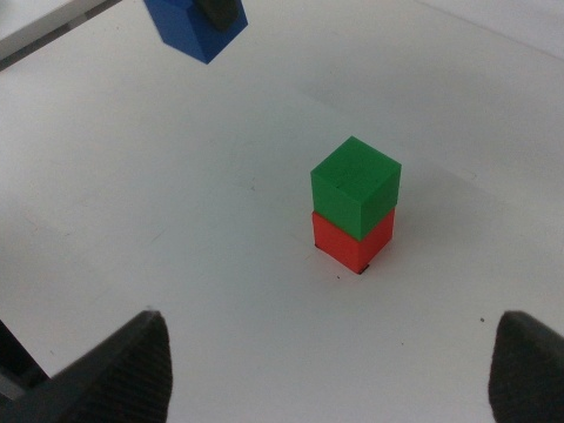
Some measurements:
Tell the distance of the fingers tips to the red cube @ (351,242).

Distance from the fingertips to the red cube @ (351,242): 0.314 m.

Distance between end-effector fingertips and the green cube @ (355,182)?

Distance from the claw tips to the green cube @ (355,182) is estimated at 0.280 m.

